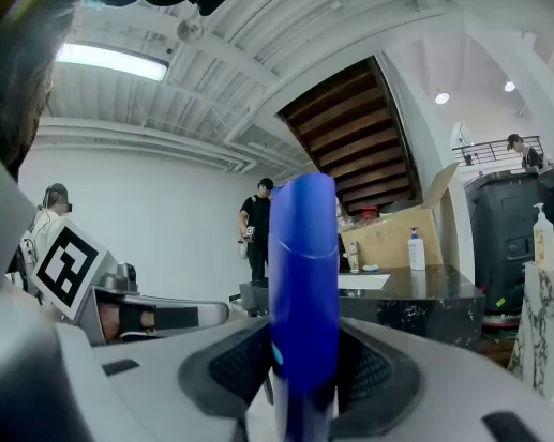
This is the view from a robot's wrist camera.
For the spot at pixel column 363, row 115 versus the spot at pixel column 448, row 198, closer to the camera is the spot at pixel column 448, row 198.
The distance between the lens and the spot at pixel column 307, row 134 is 212 cm.
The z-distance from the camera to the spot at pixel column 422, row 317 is 26 cm.
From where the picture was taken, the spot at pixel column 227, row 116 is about 211 cm away.
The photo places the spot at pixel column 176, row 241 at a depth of 225 cm.
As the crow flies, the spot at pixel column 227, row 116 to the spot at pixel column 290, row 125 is 90 cm.
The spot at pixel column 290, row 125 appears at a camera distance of 209 cm.
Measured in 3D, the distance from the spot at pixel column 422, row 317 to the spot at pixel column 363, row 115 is 227 cm.
